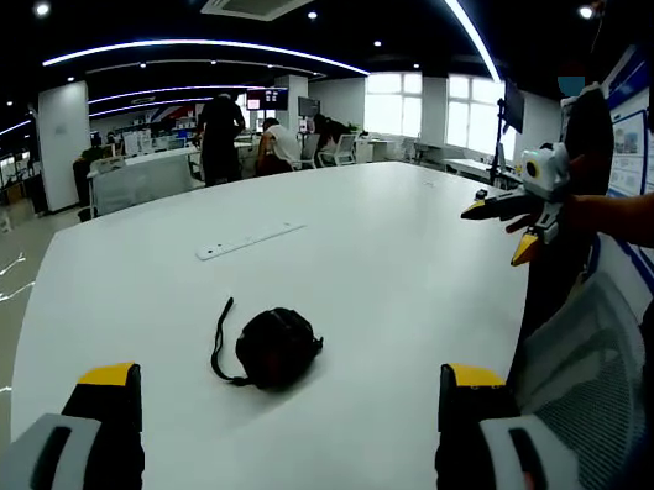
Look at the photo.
Between the spot at pixel (239, 241) and the spot at pixel (254, 137), what's closest to the camera?
A. the spot at pixel (239, 241)
B. the spot at pixel (254, 137)
-> A
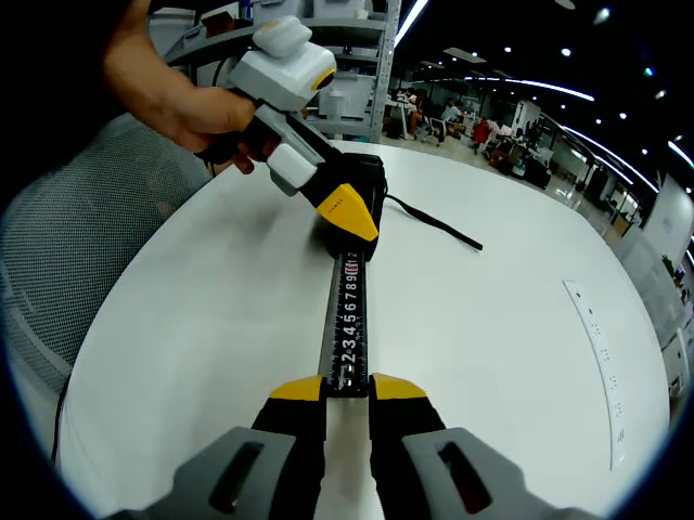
Between the spot at pixel (291, 313) and the spot at pixel (525, 304), what's closest to the camera?
A. the spot at pixel (291, 313)
B. the spot at pixel (525, 304)
-> A
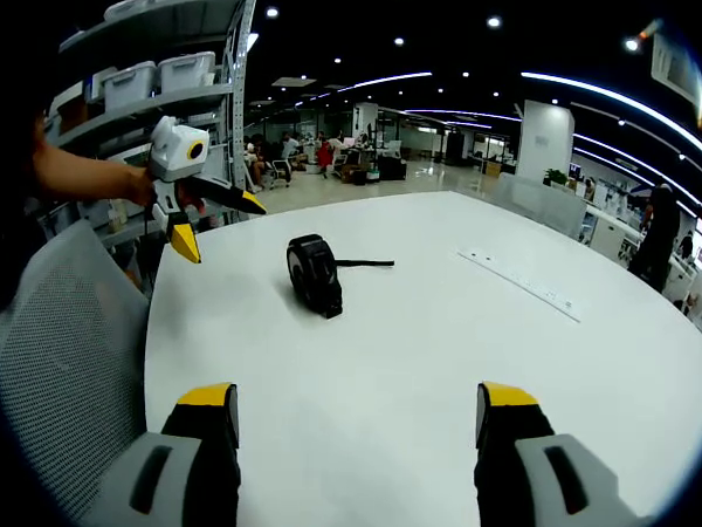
Between the spot at pixel (544, 317) and the spot at pixel (358, 353), what's closest to the camera?
A. the spot at pixel (358, 353)
B. the spot at pixel (544, 317)
-> A
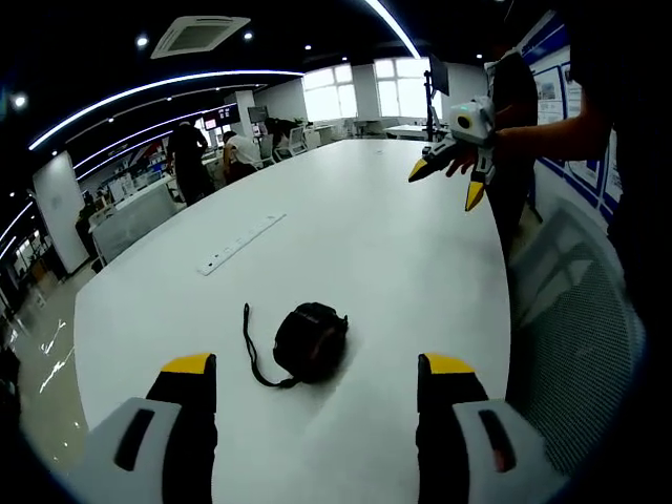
Between the spot at pixel (473, 129) and the spot at pixel (143, 324), what's closest to the camera?
A. the spot at pixel (143, 324)
B. the spot at pixel (473, 129)
-> B
